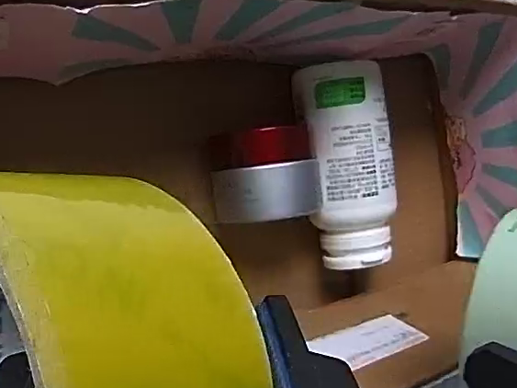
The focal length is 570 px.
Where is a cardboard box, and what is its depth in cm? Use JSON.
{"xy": [142, 119], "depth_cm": 27.8}
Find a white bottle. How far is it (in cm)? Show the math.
Pixel: (342, 99)
Edge pixels: (335, 62), (362, 267)
Apparent size = √((362 - 335)² + (267 - 62)²) = 207 px
Real size ≈ 10.6 cm
Depth = focal length · real size / apparent size = 570 · 10.6 / 207 = 29.2 cm
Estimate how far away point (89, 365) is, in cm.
8.0
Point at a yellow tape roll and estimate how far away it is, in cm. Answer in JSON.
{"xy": [132, 319], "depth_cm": 8.9}
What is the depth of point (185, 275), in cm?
9.9
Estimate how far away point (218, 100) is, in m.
0.291
